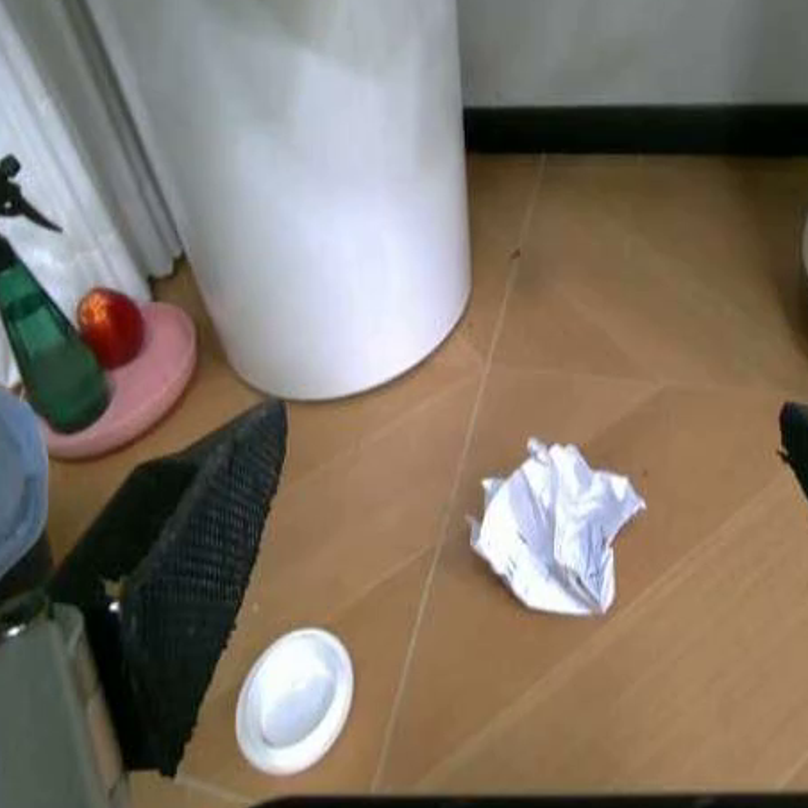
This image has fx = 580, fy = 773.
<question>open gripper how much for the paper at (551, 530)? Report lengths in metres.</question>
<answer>Around 0.115m across.</answer>
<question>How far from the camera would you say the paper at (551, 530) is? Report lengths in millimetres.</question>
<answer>493mm from the camera.</answer>
